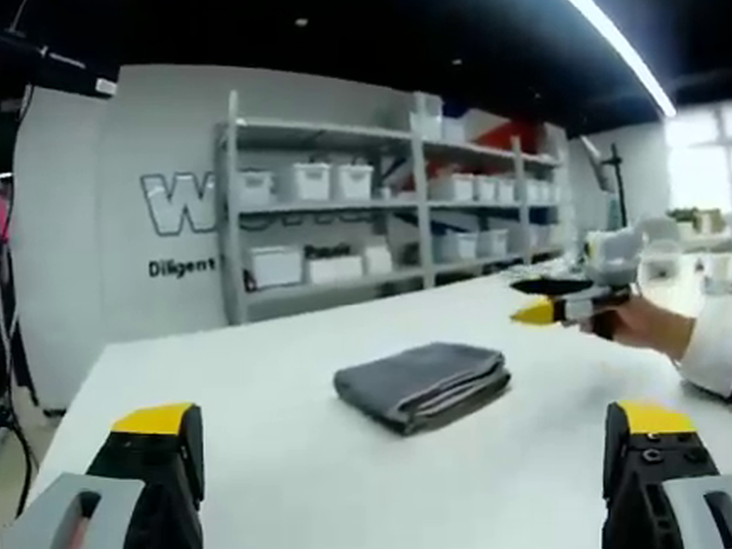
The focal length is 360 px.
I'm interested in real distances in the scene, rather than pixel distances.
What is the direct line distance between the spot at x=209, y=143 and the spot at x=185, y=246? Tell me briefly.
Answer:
My estimate is 2.8 feet.
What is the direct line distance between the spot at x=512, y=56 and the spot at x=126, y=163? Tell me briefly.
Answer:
My estimate is 12.1 feet.
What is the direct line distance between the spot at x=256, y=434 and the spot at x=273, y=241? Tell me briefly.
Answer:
My estimate is 8.6 feet.
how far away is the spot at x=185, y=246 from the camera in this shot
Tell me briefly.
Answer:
It's 8.2 feet away.
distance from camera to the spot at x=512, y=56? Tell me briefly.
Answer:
Approximately 9.8 feet.
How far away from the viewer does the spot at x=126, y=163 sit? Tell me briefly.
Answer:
The spot at x=126, y=163 sits about 7.2 feet away.
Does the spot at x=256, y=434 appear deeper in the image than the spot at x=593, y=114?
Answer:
No.
